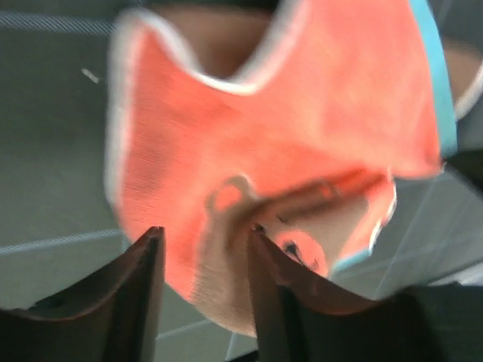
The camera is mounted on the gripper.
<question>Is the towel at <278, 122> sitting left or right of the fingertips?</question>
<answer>Right!</answer>
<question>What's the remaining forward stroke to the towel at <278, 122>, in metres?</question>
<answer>That'd be 0.074 metres.</answer>
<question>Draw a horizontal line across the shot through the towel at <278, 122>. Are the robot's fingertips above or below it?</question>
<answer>The robot's fingertips appear below the towel at <278, 122> in the shot.</answer>
